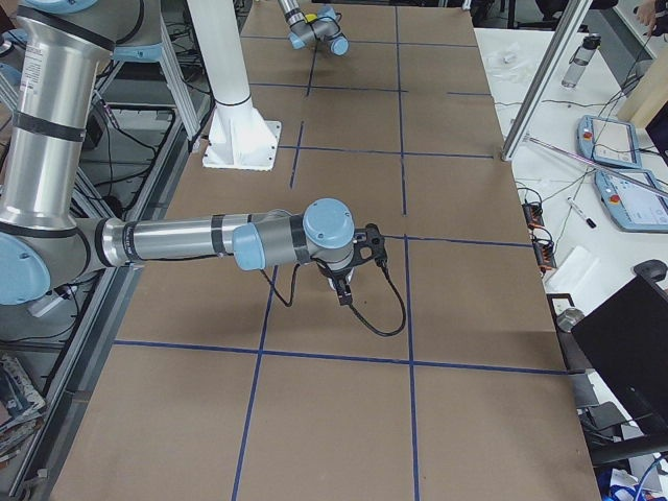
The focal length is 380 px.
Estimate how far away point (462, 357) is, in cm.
101.6
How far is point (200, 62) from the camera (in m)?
1.189
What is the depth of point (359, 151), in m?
1.470
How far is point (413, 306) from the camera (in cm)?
109.7
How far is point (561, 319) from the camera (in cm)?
108.9
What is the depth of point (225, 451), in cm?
89.1
